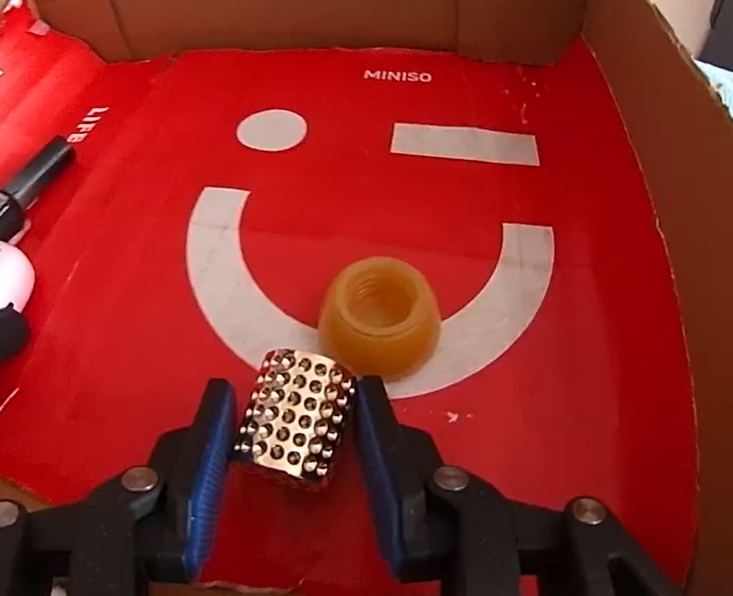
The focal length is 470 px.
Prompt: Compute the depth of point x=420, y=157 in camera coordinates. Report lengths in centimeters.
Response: Approx. 19.2 cm

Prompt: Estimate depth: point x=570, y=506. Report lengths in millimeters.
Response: Approx. 73 mm

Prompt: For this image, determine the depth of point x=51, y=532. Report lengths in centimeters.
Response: Approx. 6.0 cm

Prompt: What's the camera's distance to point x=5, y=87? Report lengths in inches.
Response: Approx. 8.1 in

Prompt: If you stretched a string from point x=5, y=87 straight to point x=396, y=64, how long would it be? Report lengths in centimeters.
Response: Approx. 24.2 cm

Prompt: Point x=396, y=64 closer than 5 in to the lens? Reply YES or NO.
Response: NO

